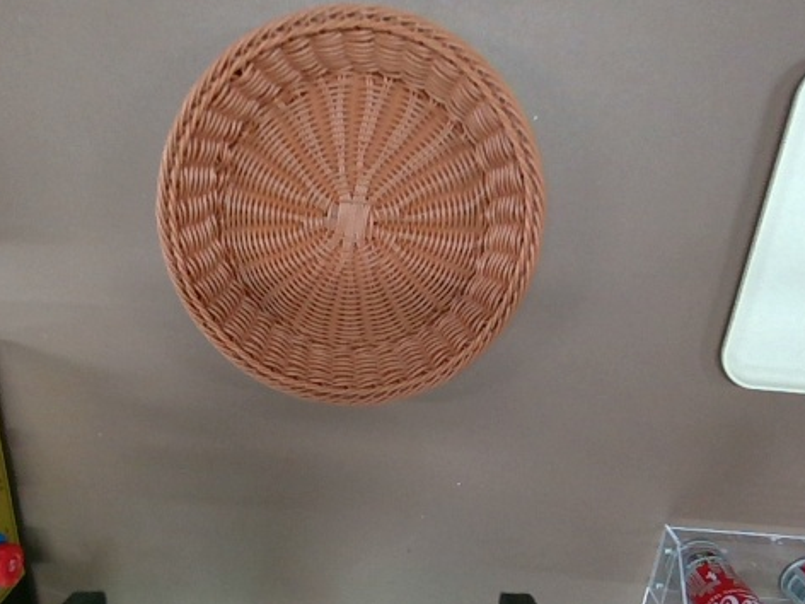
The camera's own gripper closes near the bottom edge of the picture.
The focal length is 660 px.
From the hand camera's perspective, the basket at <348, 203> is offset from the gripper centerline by 140 mm up.
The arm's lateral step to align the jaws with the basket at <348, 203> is 7 mm to the right.
